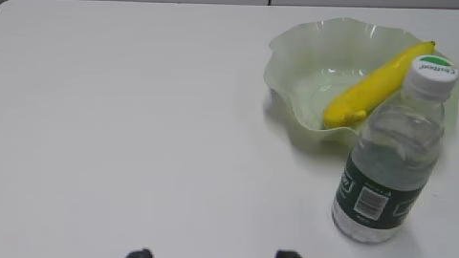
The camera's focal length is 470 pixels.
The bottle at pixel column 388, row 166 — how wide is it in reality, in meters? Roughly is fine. 0.06 m
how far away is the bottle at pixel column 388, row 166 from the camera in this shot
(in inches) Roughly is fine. 14 in
